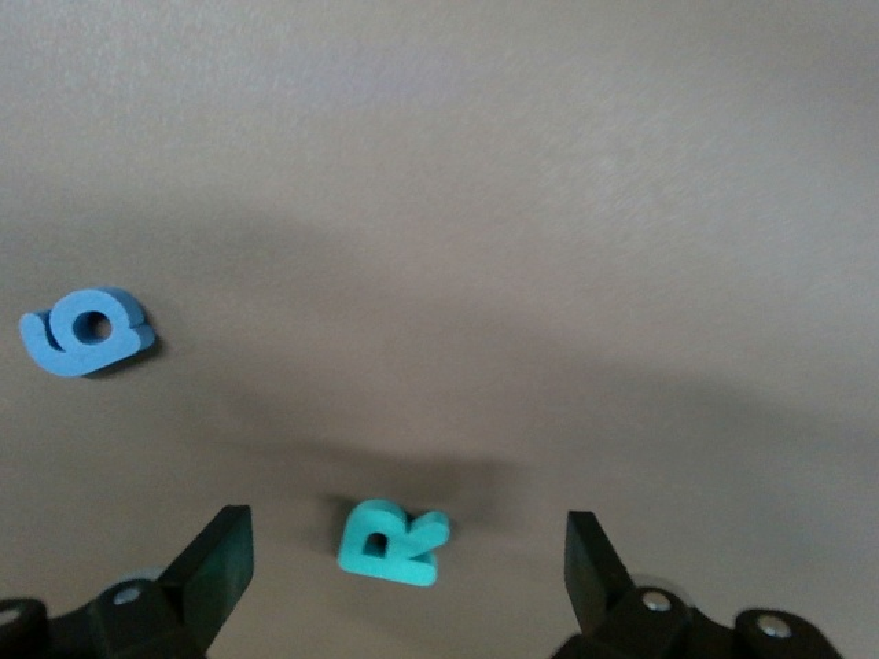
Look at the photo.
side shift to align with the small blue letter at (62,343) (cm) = left 10.4
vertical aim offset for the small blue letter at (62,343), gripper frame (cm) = up 6.0
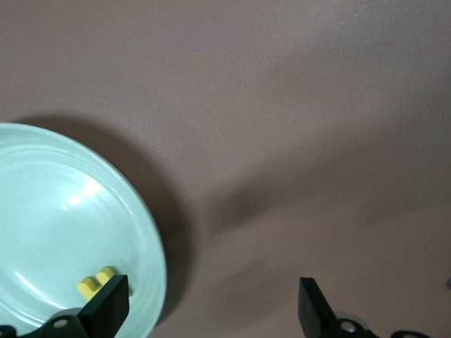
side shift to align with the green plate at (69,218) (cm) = left 11.5
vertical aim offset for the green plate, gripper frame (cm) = up 2.9
